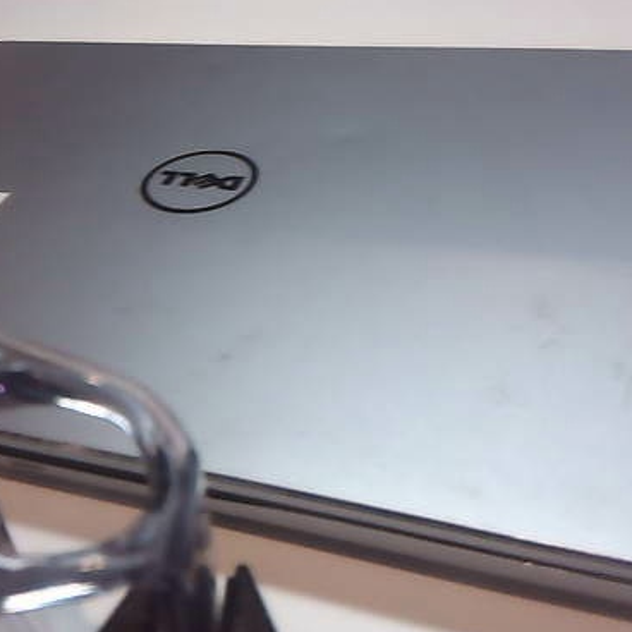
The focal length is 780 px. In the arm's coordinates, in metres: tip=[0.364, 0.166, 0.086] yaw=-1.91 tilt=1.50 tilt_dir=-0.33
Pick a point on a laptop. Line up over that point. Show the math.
Laptop: pixel (431, 292)
Spot straight below the gripper: below the image
Error right in the image ≈ 0.045 m
Error up in the image ≈ 0.111 m
Image right, in the arm's axes = (cos(yaw), sin(yaw)) = (cos(-1.91), sin(-1.91)) = (-0.333, -0.943)
Image up, in the arm's axes = (-sin(yaw), cos(yaw)) = (0.943, -0.333)
Move = error right × image right + error up × image up = 0.045 × (-0.333, -0.943) + 0.111 × (0.943, -0.333) = (0.090, -0.079) m
New position = tip + move = (0.364, 0.166) + (0.090, -0.079) = (0.454, 0.087) m
Distance to move = √(0.090² + (-0.079)²) = 0.120 m
Already lined up (within 0.02 m)? 0.120 ≥ 0.02, so no
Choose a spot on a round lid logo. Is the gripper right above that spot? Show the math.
Round lid logo: pixel (203, 181)
Spot straight below the gripper: below the image
Error right in the image ≈ -0.021 m
Error up in the image ≈ 0.178 m
Image right, in the arm's axes = (cos(yaw), sin(yaw)) = (cos(-1.91), sin(-1.91)) = (-0.333, -0.943)
Image up, in the arm's axes = (-sin(yaw), cos(yaw)) = (0.943, -0.333)
Move = error right × image right + error up × image up = -0.021 × (-0.333, -0.943) + 0.178 × (0.943, -0.333) = (0.175, -0.039) m
New position = tip + move = (0.364, 0.166) + (0.175, -0.039) = (0.539, 0.127) m
Distance to move = √(0.175² + (-0.039)²) = 0.179 m
Lined up (within 0.02 m)? 0.179 ≥ 0.02, so no
